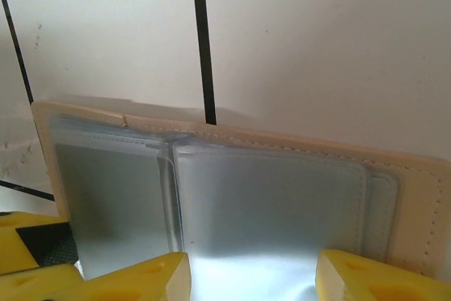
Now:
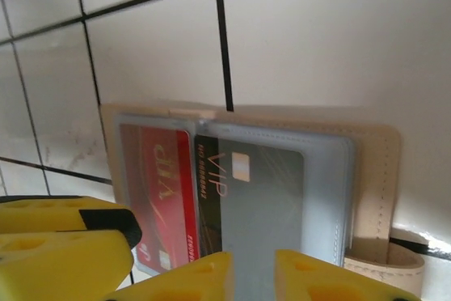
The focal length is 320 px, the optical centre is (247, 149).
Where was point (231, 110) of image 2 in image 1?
[213, 123]
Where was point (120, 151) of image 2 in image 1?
[62, 165]
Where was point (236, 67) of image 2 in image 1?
[220, 62]
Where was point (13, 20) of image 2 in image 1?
out of view
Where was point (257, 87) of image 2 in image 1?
[251, 92]
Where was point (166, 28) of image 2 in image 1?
[118, 2]
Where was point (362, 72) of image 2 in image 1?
[412, 80]
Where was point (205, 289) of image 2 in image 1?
on the gripper
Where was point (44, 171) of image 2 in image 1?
out of view
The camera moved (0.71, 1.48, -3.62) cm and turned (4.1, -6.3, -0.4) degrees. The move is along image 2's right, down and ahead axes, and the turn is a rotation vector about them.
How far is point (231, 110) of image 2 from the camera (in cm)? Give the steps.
Match in image 1: (213, 123)
Lens distortion: small
Corrected for the turn = (213, 123) rotated by (-4.1, 6.3, 0.4) degrees = (248, 146)
Disparity in y = 146 - 110 = 36 px
Pixels from centre = 146 - 149 = -3 px
Depth = (focal length × move down - pixels from centre × move ahead) / disparity = (320 × 1.48 - (-3) × (-3.62)) / 36 = (473.6 - 10.86) / 36 = 462.74 / 36 = 12.9 cm
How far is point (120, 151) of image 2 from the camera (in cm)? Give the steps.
Match in image 1: (62, 165)
Lens distortion: small
Corrected for the turn = (62, 165) rotated by (-4.1, 6.3, 0.4) degrees = (105, 185)
Disparity in y = 185 - 151 = 34 px
Pixels from centre = 185 - 149 = 36 px
Depth = (focal length × move down - pixels from centre × move ahead) / disparity = (320 × 1.48 - 36 × (-3.62)) / 34 = (473.6 - (-130.32)) / 34 = 603.92 / 34 = 17.8 cm
